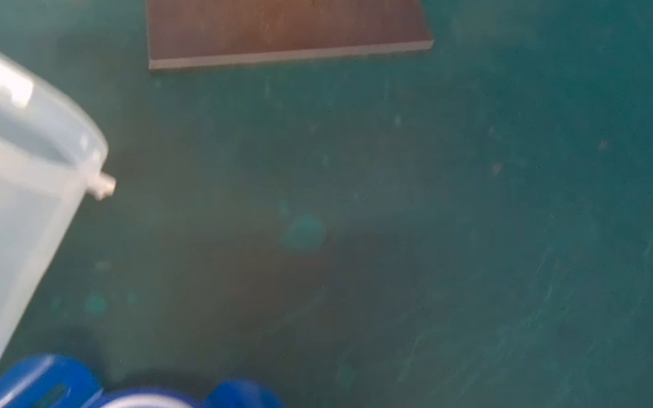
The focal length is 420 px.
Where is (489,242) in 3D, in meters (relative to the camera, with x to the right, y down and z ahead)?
(0.071, 0.017, 0.203)

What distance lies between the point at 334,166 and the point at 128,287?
0.104m

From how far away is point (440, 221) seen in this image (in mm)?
202

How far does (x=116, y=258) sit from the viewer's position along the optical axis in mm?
159

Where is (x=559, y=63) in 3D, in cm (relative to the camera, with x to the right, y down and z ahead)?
(12.5, -7.1, 25.9)

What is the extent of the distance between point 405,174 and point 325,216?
4.5 cm

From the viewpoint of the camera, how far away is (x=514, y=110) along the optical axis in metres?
0.238

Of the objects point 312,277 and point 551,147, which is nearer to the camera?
point 312,277

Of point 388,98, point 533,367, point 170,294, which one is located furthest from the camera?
point 388,98

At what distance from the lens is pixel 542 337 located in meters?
0.191

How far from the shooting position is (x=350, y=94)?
0.717ft

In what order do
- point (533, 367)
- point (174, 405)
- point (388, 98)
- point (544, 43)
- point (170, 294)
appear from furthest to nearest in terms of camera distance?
point (544, 43) > point (388, 98) > point (533, 367) > point (170, 294) > point (174, 405)

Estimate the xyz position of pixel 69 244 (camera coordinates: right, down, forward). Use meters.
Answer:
(-0.105, 0.015, 0.156)

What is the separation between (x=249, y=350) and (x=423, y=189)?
0.348ft

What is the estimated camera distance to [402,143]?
0.214 meters

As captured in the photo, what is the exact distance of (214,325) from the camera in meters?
0.159

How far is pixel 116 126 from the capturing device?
0.181m

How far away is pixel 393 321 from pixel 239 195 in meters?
0.082

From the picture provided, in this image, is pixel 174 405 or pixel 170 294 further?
pixel 170 294

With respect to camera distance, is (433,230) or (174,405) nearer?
(174,405)

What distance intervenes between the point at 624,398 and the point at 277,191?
16.1 cm

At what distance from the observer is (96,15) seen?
0.202 m
